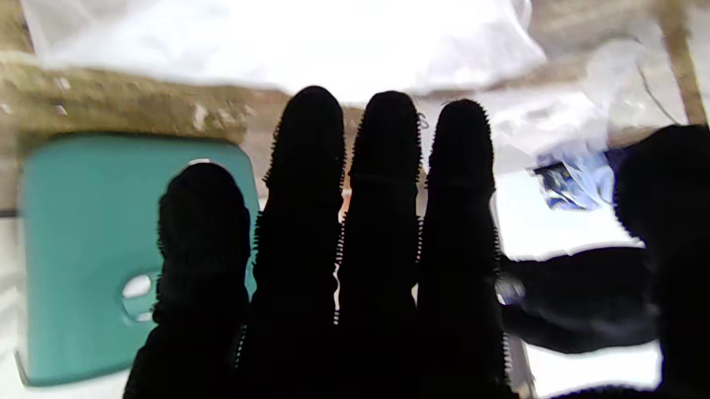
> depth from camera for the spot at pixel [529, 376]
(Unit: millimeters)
Around 1098 mm.
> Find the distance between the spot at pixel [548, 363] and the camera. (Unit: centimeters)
Depth: 110.6 cm.
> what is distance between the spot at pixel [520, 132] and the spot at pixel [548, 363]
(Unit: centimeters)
~101.6 cm
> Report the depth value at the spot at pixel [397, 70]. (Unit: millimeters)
Around 209 mm.
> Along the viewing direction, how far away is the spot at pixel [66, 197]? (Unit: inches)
Maybe 8.6 in.
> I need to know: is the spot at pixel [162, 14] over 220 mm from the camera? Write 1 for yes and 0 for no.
0
